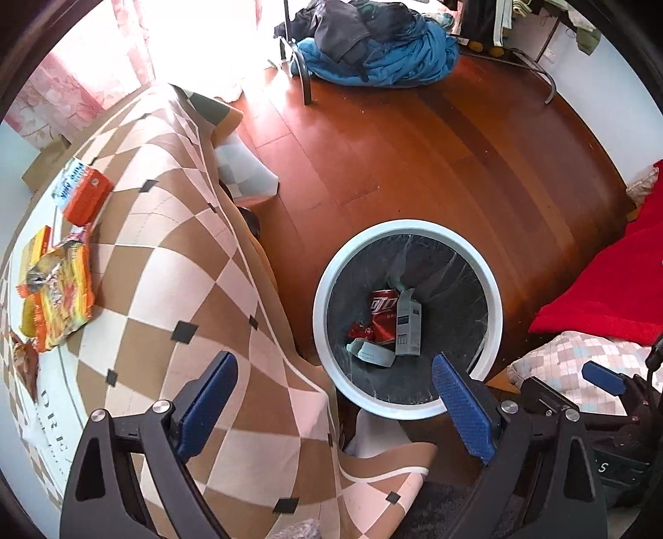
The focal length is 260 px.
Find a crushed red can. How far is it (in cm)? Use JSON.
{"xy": [382, 309], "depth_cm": 50.8}
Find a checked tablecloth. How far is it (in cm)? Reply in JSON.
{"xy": [174, 257], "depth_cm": 14.0}
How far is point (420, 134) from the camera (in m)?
0.672
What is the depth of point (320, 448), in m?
0.153
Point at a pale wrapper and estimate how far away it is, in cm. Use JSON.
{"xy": [373, 353], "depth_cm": 46.1}
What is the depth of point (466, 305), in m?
0.355
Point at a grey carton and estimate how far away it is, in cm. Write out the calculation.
Position in the image: (408, 328)
Opposite edges: (407, 355), (410, 288)
Size in pixels = sqrt((410 - 407)^2 + (355 - 288)^2) = 67 px
Actual size: about 13.2 cm
Depth = focal length * actual size / size in pixels = 260 * 13.2 / 67 = 51.2 cm
